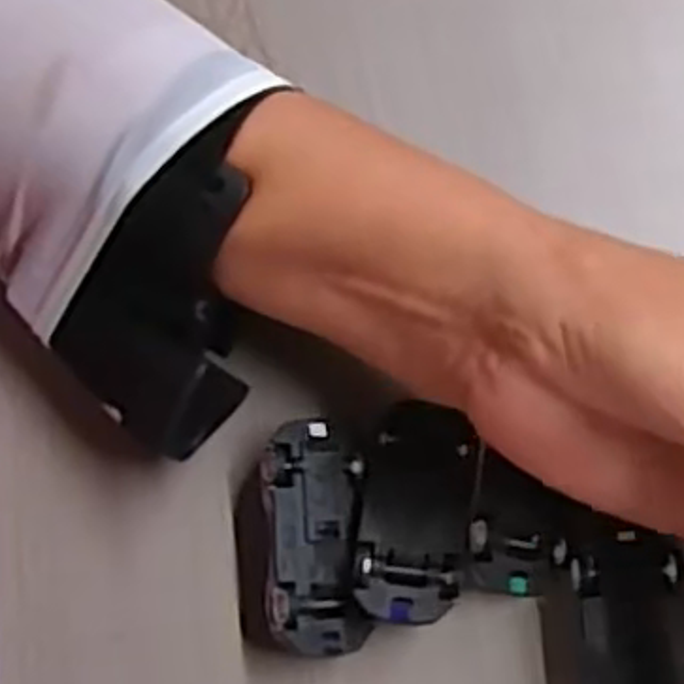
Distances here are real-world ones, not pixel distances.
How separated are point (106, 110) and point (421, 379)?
0.357 feet

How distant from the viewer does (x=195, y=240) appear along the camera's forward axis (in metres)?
0.31

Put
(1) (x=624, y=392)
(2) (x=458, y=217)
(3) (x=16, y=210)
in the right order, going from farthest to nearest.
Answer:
(3) (x=16, y=210)
(2) (x=458, y=217)
(1) (x=624, y=392)

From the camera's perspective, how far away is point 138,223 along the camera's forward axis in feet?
1.01

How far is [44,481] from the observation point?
0.36 meters

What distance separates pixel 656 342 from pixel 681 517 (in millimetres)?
64

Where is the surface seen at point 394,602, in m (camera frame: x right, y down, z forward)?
(0.015, 0.070, 0.315)

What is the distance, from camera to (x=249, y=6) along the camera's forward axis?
0.40m

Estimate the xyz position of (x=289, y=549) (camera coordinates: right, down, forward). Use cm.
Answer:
(-1.4, 5.7, 32.4)

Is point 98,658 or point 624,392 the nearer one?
point 624,392

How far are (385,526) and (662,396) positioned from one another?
10.9 cm

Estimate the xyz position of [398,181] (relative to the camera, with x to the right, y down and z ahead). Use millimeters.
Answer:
(15, -41, 293)

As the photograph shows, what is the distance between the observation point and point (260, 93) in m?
0.31

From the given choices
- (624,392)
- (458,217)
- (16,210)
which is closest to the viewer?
(624,392)

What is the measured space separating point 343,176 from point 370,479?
0.09 m

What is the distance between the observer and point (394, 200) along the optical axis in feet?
0.95

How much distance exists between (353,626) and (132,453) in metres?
0.09

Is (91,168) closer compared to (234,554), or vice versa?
(91,168)

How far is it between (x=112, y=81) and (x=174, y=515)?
129 mm

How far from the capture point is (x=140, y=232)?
309 millimetres

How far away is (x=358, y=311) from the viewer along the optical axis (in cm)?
30.4

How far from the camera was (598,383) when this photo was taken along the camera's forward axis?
25.4 cm
